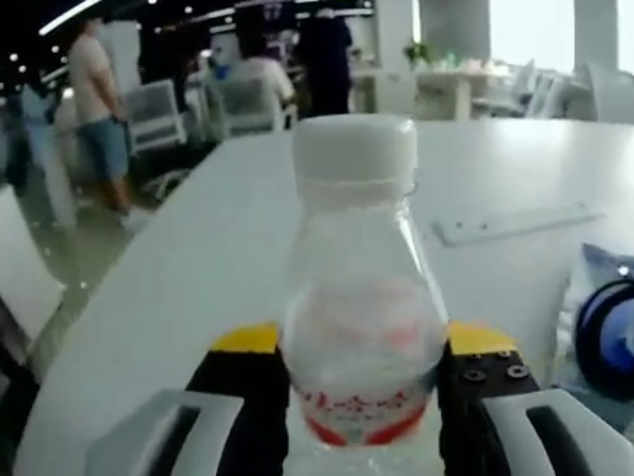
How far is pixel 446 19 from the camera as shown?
13.444ft

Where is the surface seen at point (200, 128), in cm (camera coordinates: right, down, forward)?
(-108.8, -95.6, 255.4)

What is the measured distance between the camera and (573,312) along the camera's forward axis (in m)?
0.19

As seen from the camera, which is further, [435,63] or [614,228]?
[435,63]

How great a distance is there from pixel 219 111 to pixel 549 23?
344.2cm

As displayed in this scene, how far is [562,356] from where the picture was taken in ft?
0.55

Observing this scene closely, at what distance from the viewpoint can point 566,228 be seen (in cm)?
31.2

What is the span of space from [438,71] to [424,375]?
339.7 centimetres

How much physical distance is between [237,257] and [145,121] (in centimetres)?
224.5

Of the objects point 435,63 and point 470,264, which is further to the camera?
point 435,63

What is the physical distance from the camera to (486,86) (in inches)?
100.57

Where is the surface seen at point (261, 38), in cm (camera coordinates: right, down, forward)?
(-47.6, -150.5, 199.4)

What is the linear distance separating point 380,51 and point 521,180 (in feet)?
17.45

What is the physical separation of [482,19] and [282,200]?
15.360 ft

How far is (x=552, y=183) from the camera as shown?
418 mm

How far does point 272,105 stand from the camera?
204.6 centimetres

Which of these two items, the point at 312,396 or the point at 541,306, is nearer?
the point at 312,396

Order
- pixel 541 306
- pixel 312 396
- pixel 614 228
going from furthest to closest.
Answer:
pixel 614 228 > pixel 541 306 > pixel 312 396

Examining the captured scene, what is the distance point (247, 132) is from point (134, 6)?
448.1 cm

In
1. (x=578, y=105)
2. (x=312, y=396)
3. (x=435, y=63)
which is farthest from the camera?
(x=435, y=63)

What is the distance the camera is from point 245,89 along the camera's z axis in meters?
1.99

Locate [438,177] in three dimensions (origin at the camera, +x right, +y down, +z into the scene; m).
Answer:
(0.206, -0.100, 0.486)

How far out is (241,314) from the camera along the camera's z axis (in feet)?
0.94
